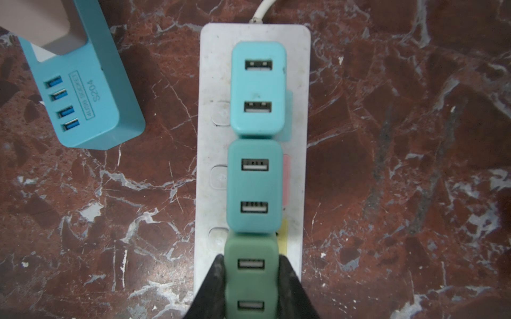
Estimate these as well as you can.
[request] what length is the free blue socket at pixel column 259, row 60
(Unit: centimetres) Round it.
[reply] 4 centimetres
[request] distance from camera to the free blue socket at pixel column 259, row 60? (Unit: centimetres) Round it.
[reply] 8 centimetres
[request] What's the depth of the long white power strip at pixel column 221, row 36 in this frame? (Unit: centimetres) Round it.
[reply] 13 centimetres
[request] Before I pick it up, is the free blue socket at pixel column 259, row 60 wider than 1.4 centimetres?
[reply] yes
